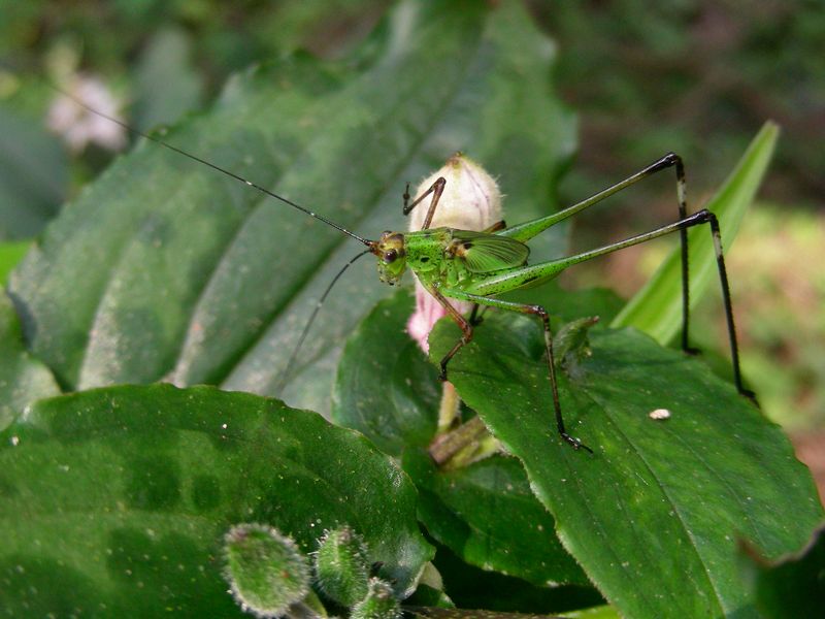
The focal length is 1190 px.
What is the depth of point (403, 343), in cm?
11.3
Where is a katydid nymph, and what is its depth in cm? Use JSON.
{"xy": [502, 258], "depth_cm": 12.3}
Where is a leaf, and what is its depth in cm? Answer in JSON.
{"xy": [447, 497], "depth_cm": 10.3}
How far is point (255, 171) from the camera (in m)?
0.13
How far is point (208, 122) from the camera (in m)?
0.13
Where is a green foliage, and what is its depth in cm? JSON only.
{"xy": [702, 259], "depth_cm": 12.4}
